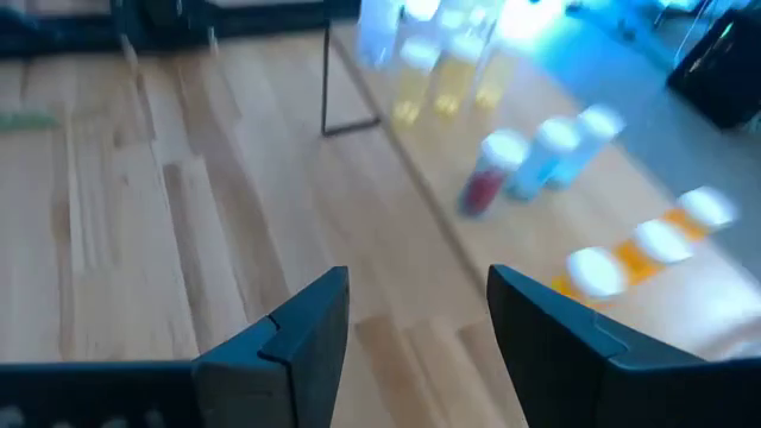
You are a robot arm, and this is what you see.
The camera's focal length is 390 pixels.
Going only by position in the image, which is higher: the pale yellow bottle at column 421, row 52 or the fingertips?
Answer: The pale yellow bottle at column 421, row 52.
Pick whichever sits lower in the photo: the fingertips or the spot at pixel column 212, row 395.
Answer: The spot at pixel column 212, row 395.
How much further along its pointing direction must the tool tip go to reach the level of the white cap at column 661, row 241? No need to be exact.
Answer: 0.09 metres.
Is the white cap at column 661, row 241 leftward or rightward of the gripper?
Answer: Right.
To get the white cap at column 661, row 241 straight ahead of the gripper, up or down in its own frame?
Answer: Down.
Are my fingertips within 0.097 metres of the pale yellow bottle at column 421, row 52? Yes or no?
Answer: No.
